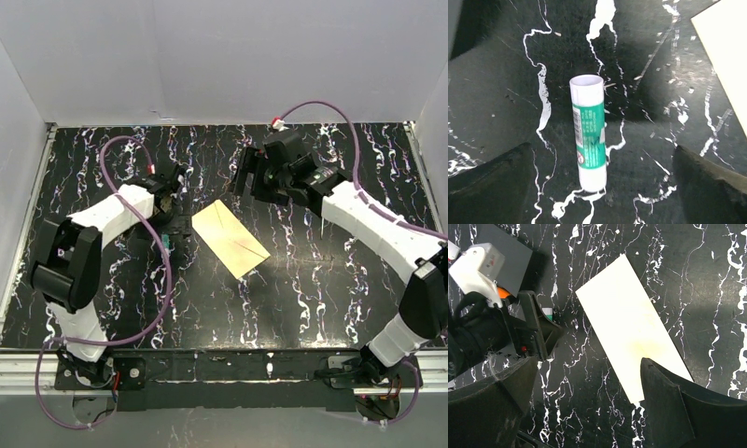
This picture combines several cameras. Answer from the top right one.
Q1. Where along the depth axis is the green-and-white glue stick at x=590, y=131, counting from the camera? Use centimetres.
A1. 15.7 cm

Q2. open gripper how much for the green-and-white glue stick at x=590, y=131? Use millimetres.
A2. 19 mm

